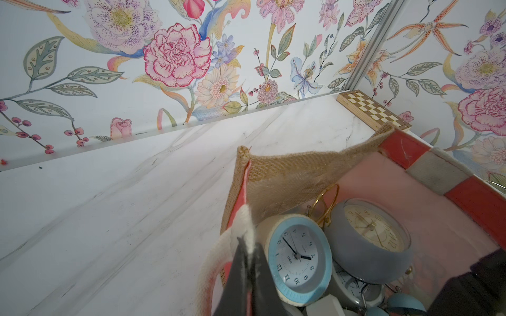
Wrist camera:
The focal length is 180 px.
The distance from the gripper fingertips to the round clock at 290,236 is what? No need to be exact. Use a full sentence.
From the fingertips, the distance to the round clock at 290,236 comes to 109mm.
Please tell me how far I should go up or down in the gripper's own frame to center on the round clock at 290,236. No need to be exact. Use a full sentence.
The TCP, moving up or down in the end effector's frame to center on the round clock at 290,236, needs to go 72mm down.
